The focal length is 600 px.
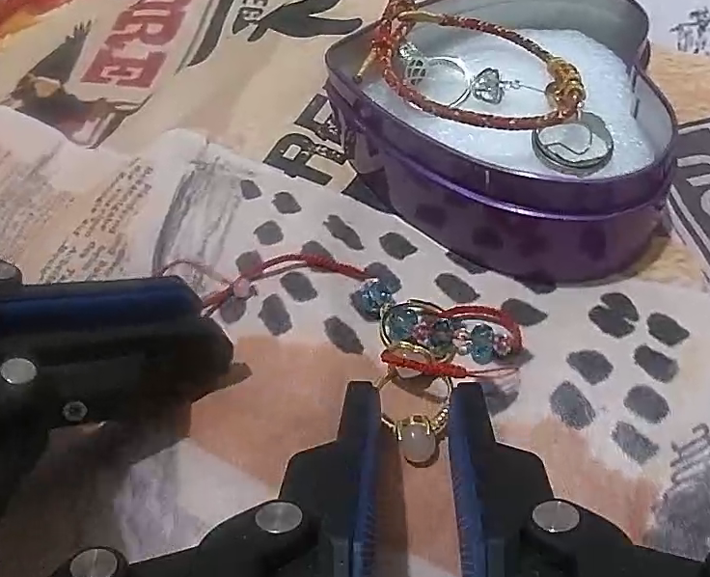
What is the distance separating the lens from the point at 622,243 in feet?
0.44

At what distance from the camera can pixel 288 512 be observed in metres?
0.08

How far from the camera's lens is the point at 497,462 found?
94mm

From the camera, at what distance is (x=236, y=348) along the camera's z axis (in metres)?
0.14

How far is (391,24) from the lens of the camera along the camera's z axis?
16.4 cm

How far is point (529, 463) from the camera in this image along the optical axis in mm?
94

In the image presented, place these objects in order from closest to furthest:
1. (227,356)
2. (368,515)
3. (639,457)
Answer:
(368,515)
(639,457)
(227,356)

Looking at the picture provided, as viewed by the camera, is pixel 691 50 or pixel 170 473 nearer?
pixel 170 473

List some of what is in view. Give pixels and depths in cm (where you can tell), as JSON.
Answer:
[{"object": "braided bracelet", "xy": [481, 117]}, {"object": "purple heart-shaped tin", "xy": [520, 218], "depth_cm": 13.1}, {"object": "pale stone", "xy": [416, 437], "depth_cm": 12.2}]

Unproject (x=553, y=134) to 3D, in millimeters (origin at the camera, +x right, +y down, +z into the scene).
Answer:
(50, -39, 142)

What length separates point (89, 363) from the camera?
0.11 meters

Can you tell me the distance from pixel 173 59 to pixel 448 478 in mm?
237

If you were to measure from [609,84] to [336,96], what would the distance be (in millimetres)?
79

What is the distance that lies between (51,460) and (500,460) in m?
0.10

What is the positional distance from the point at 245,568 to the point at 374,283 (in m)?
0.09

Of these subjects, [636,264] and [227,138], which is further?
[227,138]

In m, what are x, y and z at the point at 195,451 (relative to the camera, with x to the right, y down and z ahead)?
(-0.035, 0.035, 0.122)

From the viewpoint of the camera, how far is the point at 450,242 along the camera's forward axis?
0.15 meters
